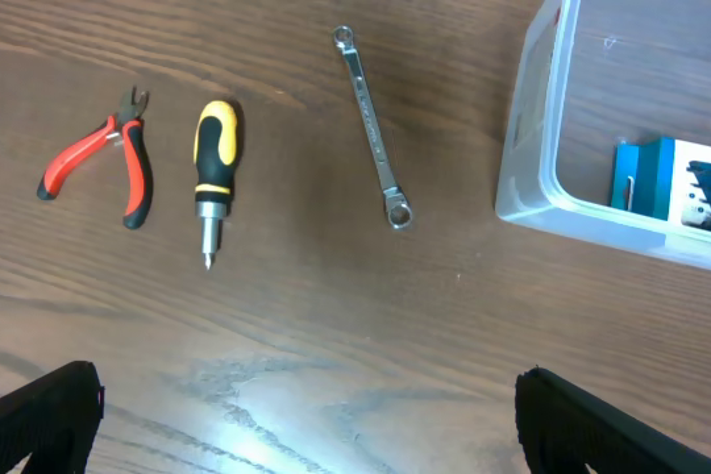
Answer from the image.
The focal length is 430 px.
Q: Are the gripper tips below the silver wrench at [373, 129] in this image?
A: Yes.
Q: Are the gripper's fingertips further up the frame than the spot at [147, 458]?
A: Yes.
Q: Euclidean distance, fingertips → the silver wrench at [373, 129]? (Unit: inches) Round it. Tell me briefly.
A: 10 in from the fingertips.
